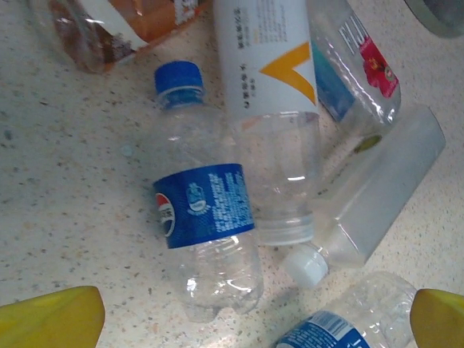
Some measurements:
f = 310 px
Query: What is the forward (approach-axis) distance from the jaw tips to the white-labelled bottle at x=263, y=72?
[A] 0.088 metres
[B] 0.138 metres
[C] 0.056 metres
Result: B
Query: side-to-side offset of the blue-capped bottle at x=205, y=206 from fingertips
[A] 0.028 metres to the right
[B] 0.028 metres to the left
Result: B
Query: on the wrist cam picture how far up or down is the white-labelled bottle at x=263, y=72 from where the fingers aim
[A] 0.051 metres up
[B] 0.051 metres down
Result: A
